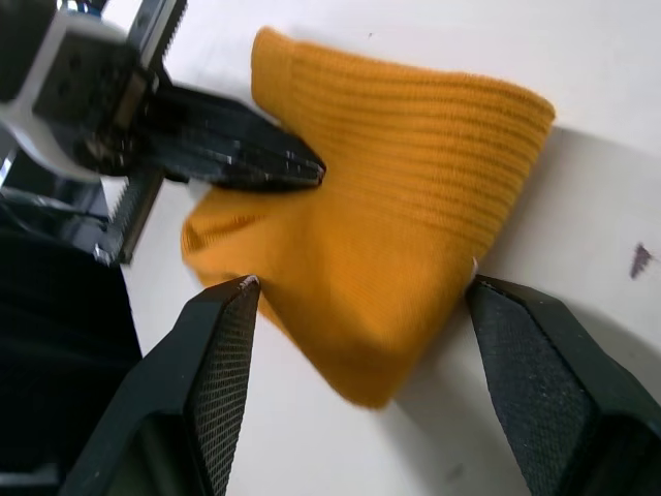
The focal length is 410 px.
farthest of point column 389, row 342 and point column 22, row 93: point column 22, row 93
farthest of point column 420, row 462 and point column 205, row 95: point column 205, row 95
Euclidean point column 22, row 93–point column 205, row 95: 5.8 cm
